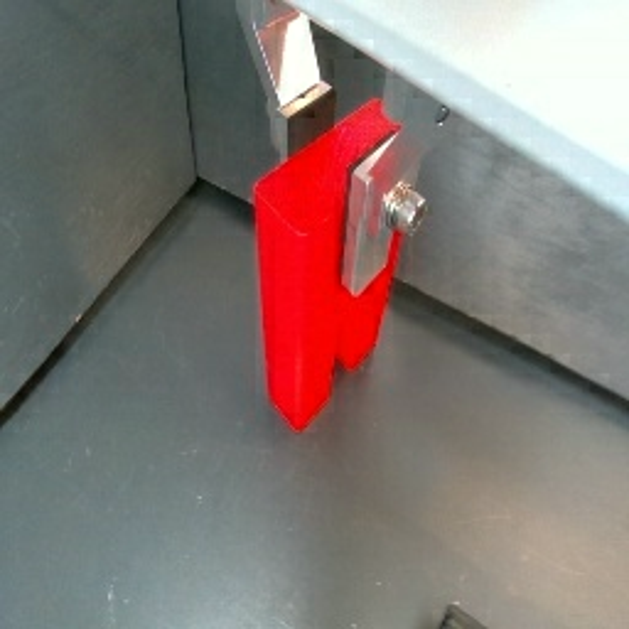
| pixel [554, 269] behind pixel [192, 544] (depth) | 3.3 cm |
| depth reading for pixel [70, 463] | 18.3 cm |
| pixel [522, 259] or pixel [175, 271] farther away | pixel [175, 271] |
| camera range to pixel [217, 266] | 24.3 cm |
| pixel [453, 485] depth value | 18.3 cm |
